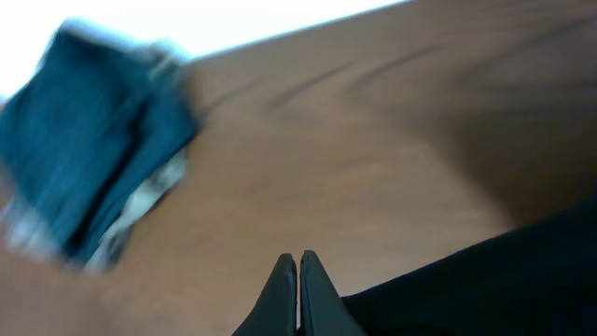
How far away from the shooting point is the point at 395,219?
0.26 meters

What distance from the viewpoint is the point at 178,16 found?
35.8cm

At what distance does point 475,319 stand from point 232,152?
284 mm

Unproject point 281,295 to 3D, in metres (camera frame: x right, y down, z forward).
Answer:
(-0.003, 0.029, 0.069)

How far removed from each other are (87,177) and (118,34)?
0.638 ft

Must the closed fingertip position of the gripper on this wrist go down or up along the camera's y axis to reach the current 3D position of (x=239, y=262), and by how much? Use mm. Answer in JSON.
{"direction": "down", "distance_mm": 68}

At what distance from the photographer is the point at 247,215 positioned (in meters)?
0.33

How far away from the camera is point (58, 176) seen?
1.276ft

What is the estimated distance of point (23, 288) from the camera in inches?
19.42

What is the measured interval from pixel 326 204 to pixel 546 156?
180 millimetres

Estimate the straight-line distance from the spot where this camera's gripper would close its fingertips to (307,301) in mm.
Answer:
30

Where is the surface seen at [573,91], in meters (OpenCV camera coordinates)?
(0.211, -0.058, 0.228)

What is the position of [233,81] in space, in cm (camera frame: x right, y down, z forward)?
(-8.1, -11.1, 39.7)

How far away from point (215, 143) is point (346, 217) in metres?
0.19

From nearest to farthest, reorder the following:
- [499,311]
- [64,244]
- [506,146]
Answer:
[499,311] < [506,146] < [64,244]

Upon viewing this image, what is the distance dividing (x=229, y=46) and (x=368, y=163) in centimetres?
25.9

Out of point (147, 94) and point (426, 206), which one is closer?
point (426, 206)

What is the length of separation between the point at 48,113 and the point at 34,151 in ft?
0.18

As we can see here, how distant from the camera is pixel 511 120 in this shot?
0.792 feet

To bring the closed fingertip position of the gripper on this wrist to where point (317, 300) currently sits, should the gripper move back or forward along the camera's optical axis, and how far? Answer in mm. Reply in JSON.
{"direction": "back", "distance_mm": 28}

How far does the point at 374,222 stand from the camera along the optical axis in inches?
10.68

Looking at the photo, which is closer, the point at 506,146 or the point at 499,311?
the point at 499,311

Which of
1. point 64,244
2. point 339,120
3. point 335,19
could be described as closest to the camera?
point 339,120

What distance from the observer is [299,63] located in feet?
1.17

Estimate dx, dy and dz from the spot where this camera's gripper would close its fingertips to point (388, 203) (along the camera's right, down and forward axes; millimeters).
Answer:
(83, -2, 175)

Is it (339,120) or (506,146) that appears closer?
(506,146)

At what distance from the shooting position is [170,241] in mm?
375
